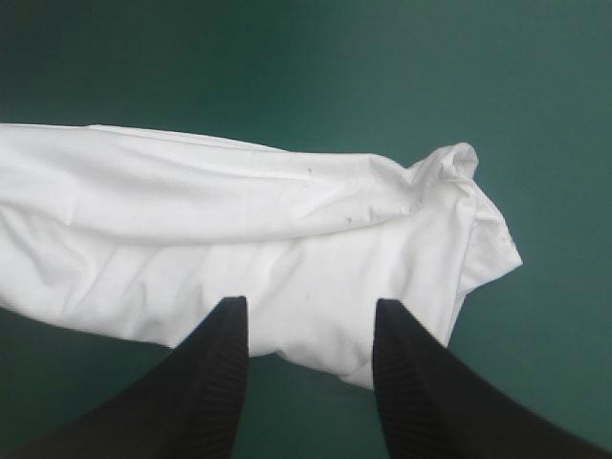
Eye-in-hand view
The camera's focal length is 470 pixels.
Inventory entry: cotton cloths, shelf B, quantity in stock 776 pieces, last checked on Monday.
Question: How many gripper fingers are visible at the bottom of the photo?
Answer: Two fingers

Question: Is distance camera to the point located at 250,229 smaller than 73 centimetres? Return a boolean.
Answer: true

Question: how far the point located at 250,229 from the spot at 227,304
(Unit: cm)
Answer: 19.9 centimetres

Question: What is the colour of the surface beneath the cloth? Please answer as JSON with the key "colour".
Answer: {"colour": "dark green"}

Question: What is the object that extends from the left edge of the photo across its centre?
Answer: A crumpled piece of fabric

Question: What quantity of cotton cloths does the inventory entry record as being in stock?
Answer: The inventory entry records 776 pieces in stock.

